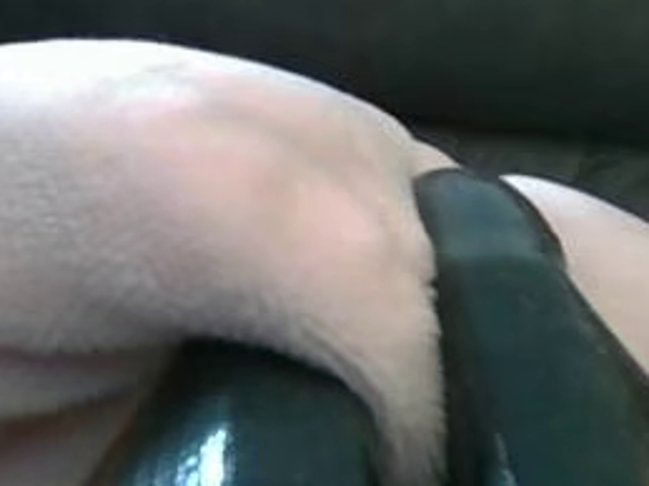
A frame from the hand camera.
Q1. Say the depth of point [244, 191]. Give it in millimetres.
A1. 67 mm

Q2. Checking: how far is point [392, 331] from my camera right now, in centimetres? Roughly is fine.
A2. 6 cm

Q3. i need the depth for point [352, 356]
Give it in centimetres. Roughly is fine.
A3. 6 cm

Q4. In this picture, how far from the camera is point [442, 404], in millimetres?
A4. 63 mm

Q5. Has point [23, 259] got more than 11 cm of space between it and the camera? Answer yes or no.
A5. no

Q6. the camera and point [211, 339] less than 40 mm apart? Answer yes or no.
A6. no

